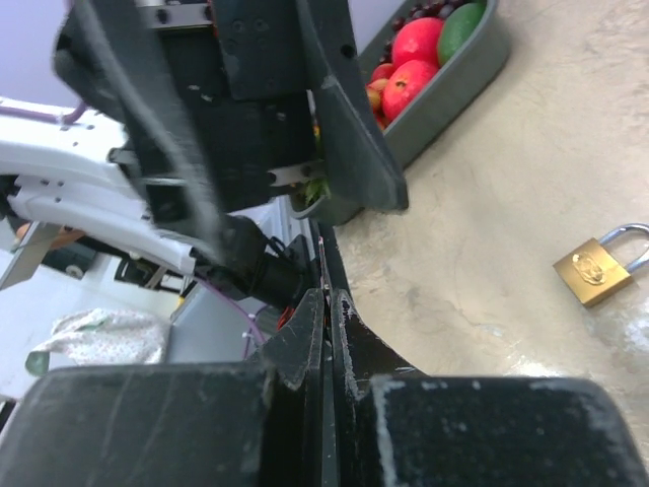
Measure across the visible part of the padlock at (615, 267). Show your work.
Actual size ≈ 3.3 cm
Edges: (596, 239), (626, 284)
Apparent size = √((626 − 596)² + (284 − 239)²) = 54 px
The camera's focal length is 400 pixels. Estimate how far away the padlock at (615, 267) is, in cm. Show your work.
Distance = focal length × actual size ÷ apparent size = 400 × 3.3 ÷ 54 = 24.4 cm
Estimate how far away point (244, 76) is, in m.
0.180
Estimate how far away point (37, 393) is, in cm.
3.3
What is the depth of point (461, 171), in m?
0.407
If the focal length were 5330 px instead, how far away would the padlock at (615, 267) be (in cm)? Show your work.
Distance = focal length × actual size ÷ apparent size = 5330 × 3.3 ÷ 54 = 325.7 cm
